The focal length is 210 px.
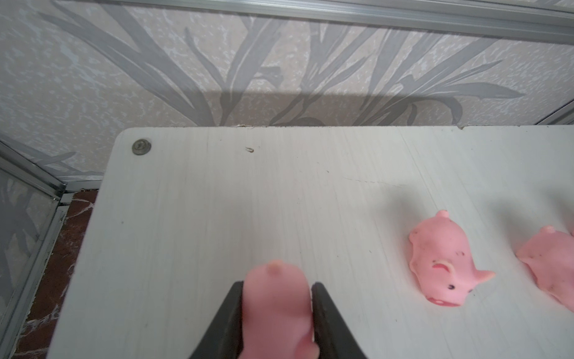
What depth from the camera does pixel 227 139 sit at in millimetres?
164

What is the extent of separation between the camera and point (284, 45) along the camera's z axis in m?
0.305

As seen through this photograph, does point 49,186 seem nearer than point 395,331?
No

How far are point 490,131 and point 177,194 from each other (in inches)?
11.74

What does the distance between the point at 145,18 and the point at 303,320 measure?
1.135 ft

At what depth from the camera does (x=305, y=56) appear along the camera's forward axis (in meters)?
0.324

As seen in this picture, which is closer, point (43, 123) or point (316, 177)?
point (316, 177)

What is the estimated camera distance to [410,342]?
120 mm

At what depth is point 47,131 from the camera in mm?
365

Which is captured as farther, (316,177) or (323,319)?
(316,177)

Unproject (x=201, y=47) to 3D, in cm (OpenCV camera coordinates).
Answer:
(-12.1, -17.6, 29.0)

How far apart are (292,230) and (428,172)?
129 millimetres

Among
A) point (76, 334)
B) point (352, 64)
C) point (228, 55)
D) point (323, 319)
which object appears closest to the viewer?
point (323, 319)

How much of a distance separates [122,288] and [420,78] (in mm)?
496

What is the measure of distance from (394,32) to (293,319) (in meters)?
0.382

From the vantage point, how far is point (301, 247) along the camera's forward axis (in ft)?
0.441

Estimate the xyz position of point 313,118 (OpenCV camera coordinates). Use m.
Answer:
(0.056, -0.120, 0.439)

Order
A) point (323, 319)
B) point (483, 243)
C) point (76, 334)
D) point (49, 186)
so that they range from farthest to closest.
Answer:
point (49, 186) → point (483, 243) → point (76, 334) → point (323, 319)

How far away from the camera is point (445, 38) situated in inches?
13.11

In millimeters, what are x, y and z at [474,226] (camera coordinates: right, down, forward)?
(142, 33, 162)

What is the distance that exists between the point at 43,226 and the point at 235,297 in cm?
65.7

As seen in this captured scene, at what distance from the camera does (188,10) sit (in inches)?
9.90

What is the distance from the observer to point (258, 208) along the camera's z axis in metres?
0.142
